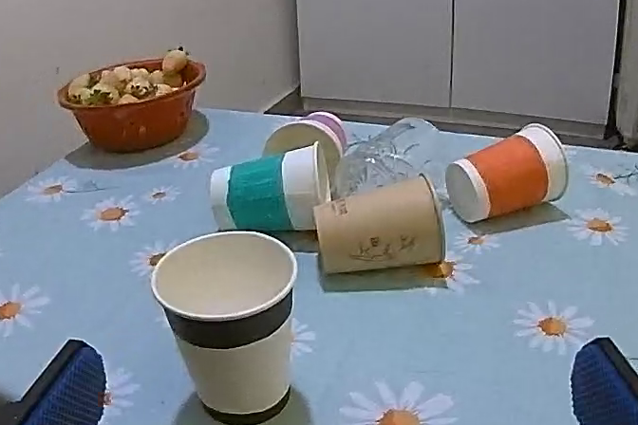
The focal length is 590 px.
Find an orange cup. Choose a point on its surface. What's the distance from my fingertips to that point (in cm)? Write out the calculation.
Where the fingertips would meet: at (338, 348), depth ~ 12.9 cm
Orange cup: at (522, 171), depth ~ 47.0 cm
Ahead = object depth - fingertip depth = 47.0 - 12.9 = 34.1 cm
Right of the fingertips ~ 15.6 cm
Down from the fingertips ~ -5.1 cm
Straight-line distance = sqrt(ahead**2 + right**2 + down**2) = sqrt(34.1**2 + 15.6**2 + (-5.1)**2) = 37.8 cm
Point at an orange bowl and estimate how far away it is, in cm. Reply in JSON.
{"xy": [148, 124], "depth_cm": 63.3}
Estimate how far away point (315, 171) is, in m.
0.449
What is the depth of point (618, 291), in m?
0.392
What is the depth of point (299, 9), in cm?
181.2
